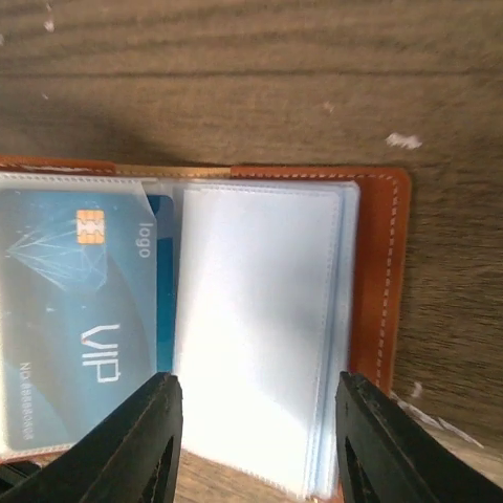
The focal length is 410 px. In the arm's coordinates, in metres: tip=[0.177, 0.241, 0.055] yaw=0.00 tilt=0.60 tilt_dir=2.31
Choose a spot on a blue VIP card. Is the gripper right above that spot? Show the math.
Blue VIP card: pixel (71, 275)
Where the gripper would land: (297, 368)
Error right in the picture ≈ -0.070 m
Error up in the picture ≈ 0.026 m
Picture right, in the arm's axes = (cos(yaw), sin(yaw)) = (cos(0.00), sin(0.00)) = (1.000, 0.000)
Picture up, in the arm's axes = (-sin(yaw), cos(yaw)) = (0.000, 1.000)
Move = error right * picture right + error up * picture up = -0.070 * (1.000, 0.000) + 0.026 * (0.000, 1.000) = (-0.070, 0.026) m
New position = tip + move = (0.177, 0.241) + (-0.070, 0.026) = (0.107, 0.267) m
Distance to move = sqrt((-0.070)^2 + 0.026^2) = 0.075 m
Lined up (within 0.02 m)? 0.075 >= 0.02, so no
